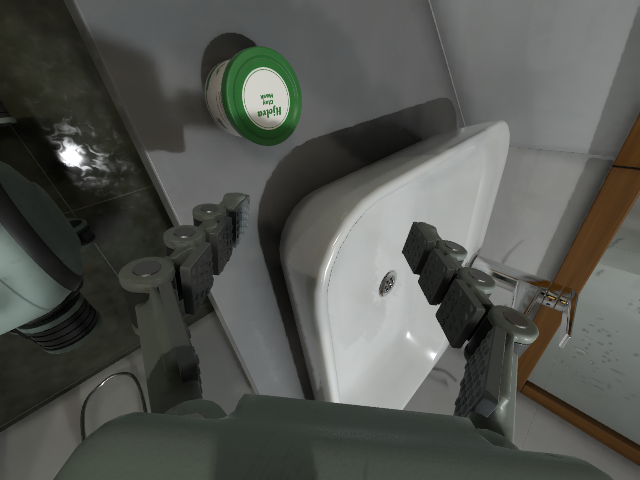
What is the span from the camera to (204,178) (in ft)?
0.810

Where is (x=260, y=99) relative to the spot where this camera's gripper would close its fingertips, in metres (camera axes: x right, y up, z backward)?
(-0.053, 0.106, -0.056)

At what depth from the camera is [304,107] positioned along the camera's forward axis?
29.4 cm

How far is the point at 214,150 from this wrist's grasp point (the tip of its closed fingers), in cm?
16.2

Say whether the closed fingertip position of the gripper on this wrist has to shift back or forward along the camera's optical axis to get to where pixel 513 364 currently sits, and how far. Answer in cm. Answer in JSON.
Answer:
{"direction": "back", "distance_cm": 6.8}

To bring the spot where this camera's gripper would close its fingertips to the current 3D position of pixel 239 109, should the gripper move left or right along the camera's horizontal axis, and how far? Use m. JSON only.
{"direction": "left", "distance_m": 0.067}

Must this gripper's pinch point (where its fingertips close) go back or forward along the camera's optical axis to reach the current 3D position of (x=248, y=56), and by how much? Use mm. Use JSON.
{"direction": "forward", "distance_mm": 38}

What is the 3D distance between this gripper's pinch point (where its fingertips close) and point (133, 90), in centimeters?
18.2

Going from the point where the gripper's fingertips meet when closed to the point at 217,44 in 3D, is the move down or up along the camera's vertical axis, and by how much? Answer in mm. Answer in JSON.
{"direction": "up", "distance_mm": 158}

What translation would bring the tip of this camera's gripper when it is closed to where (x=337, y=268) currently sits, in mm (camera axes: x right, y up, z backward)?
(21, -48, -246)

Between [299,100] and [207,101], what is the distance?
0.078 m

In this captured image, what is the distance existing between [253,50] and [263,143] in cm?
6.4

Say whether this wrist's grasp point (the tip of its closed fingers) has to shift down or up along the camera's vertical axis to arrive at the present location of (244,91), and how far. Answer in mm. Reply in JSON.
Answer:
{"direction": "up", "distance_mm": 107}

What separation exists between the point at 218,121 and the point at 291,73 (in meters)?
0.075

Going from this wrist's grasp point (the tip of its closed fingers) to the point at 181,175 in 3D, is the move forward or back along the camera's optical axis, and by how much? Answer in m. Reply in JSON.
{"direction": "forward", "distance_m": 0.083}

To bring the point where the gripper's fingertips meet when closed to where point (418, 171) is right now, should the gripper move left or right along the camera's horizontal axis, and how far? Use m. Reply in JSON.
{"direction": "right", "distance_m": 0.097}

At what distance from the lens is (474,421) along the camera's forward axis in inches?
2.56

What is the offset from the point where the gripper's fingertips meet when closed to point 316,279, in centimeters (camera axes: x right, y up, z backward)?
(-0.9, -3.9, -7.9)

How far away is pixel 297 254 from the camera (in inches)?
10.33

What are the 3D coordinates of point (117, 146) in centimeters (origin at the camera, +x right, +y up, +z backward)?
(-65.0, 30.0, -83.6)
